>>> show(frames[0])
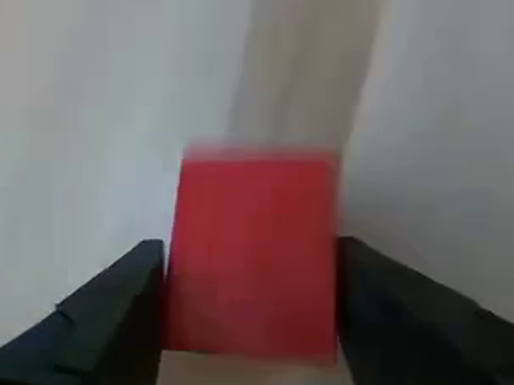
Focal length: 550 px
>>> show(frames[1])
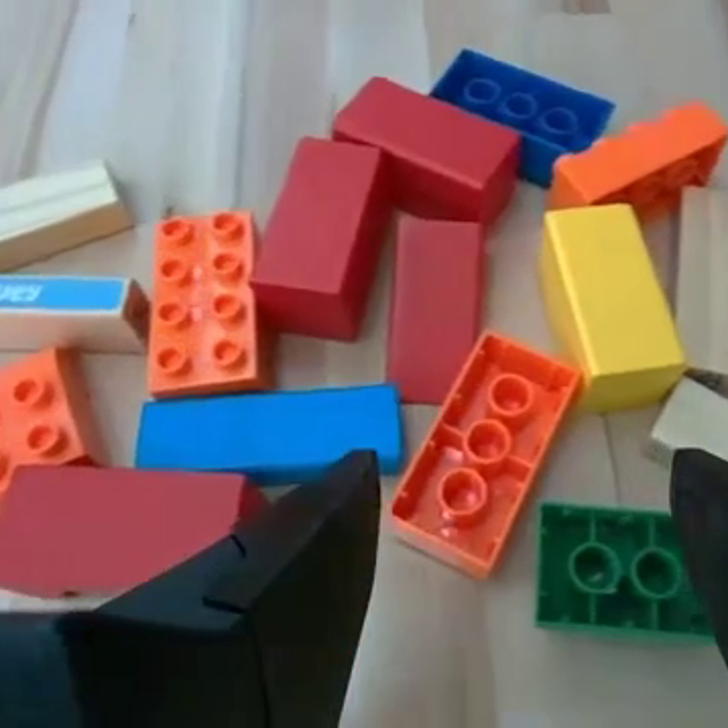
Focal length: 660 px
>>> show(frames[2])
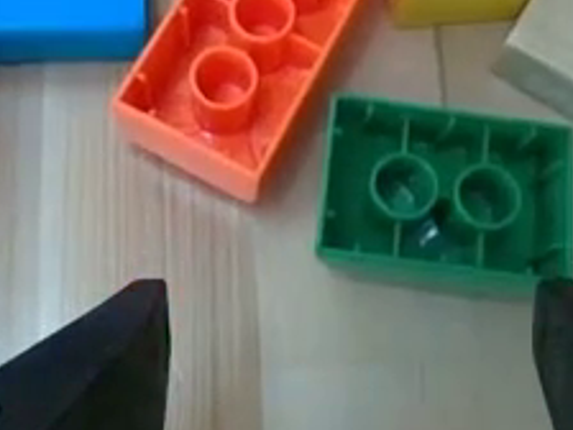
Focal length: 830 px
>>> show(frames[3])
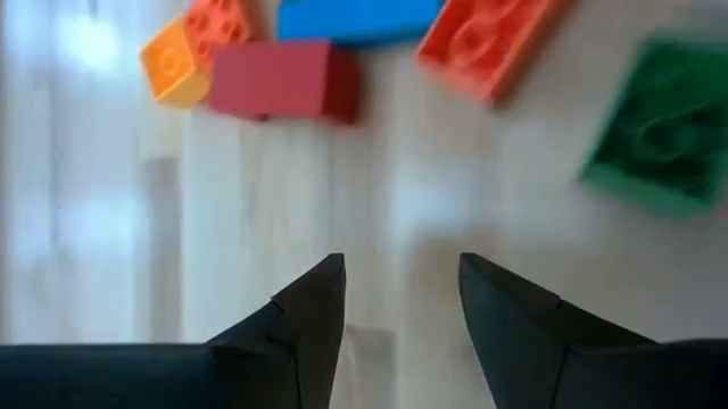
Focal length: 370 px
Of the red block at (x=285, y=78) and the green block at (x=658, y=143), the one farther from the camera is the red block.
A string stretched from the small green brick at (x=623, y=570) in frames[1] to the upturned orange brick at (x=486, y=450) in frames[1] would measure 50 mm.
